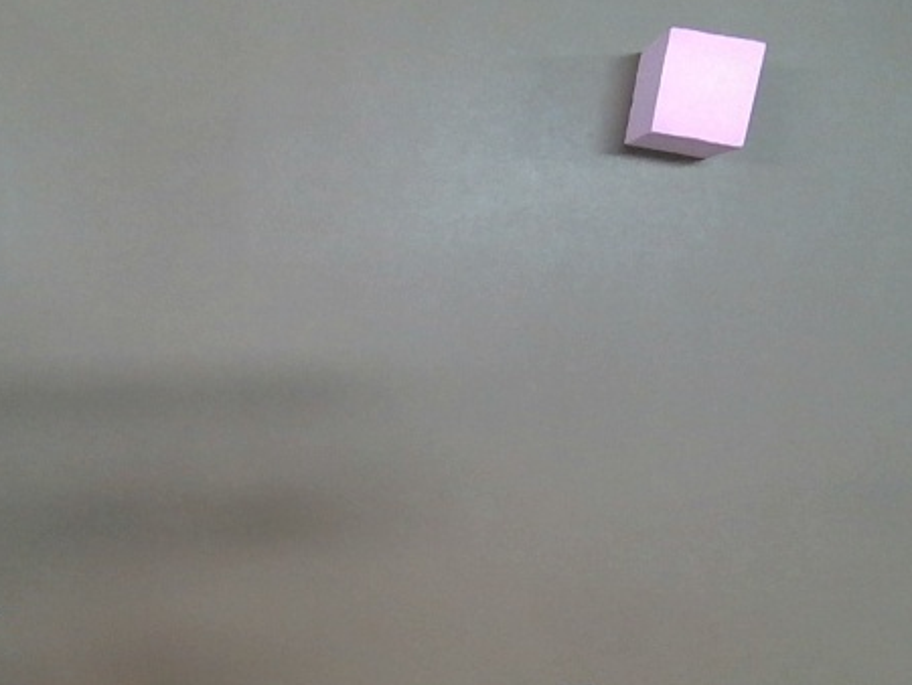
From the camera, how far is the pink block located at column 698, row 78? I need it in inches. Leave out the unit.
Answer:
18.7
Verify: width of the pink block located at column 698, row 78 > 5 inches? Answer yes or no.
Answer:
no
